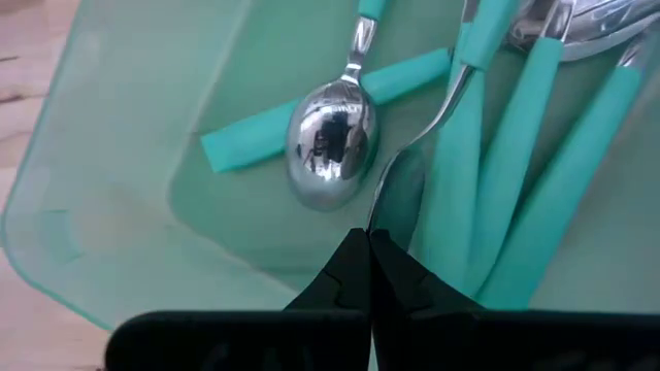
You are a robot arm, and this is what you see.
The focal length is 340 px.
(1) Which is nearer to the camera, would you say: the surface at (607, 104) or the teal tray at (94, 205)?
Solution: Pretty sure it's the surface at (607, 104).
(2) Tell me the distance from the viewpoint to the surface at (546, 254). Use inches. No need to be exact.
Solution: Its depth is about 5 inches.
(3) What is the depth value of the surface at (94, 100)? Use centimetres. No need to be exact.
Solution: It's about 17 centimetres away.
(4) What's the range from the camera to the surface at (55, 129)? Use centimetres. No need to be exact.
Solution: Roughly 18 centimetres.
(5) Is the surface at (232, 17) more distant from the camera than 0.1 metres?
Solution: yes
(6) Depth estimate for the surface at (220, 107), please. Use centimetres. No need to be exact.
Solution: Approximately 16 centimetres.
